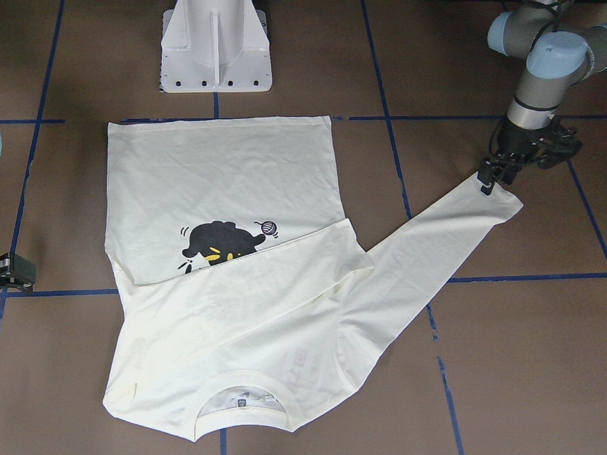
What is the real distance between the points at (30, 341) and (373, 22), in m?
1.108
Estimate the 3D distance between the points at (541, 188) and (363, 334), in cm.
55.0
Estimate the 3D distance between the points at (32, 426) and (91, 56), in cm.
82.5
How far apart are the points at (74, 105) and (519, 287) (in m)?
1.025
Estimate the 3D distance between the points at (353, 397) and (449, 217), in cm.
42.5
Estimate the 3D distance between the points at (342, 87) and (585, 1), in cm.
77.8
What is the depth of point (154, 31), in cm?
109.8
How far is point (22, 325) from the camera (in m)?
0.786
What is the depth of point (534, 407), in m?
0.766
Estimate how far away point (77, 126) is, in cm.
97.2
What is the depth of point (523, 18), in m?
0.827
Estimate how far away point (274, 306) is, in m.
0.814
